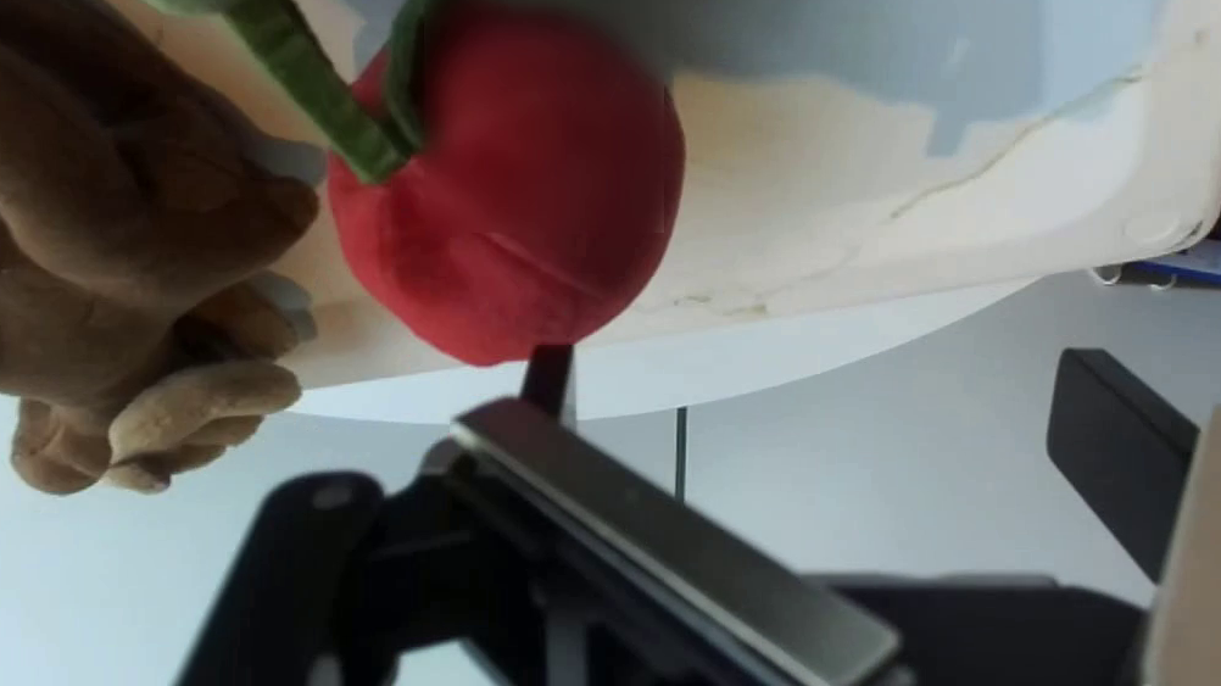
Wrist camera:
Let me check the distance from the radish at pixel x=512, y=185 to the brown animal at pixel x=49, y=211. Give it in millimeters. Use a full sentence.
Answer: The distance from the radish to the brown animal is 103 mm.
Please work out how wide the radish is. Give it in millimeters. Use a full sentence.
Answer: The estimated width of the radish is 71 mm.
What's the range from the camera to the brown animal in millimeters? Use a full sentence.
Answer: The brown animal lies at roughly 188 mm from the camera.
